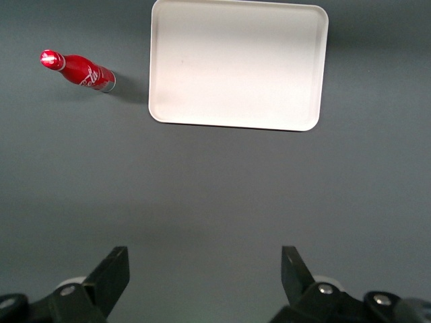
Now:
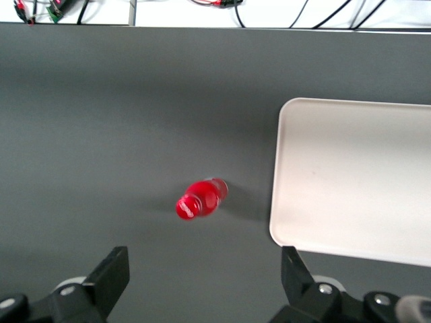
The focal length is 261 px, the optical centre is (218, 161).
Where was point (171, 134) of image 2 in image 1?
[64, 33]
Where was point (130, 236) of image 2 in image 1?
[37, 123]
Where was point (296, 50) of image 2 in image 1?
out of view
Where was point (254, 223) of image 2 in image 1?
[137, 105]
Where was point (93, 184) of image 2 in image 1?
out of view
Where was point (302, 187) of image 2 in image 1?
[174, 73]
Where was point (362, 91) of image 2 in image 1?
out of view
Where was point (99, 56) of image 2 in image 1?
out of view
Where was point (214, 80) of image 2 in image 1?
out of view
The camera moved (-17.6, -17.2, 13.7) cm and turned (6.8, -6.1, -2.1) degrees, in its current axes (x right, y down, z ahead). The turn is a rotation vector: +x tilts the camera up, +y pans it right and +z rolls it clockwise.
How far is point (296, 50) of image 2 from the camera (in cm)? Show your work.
Match in image 1: out of view, so can't triangulate
Depth by eye ≈ 46.2 cm
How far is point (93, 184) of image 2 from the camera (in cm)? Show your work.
Match in image 1: out of view, so can't triangulate
Depth by eye ≈ 50.5 cm
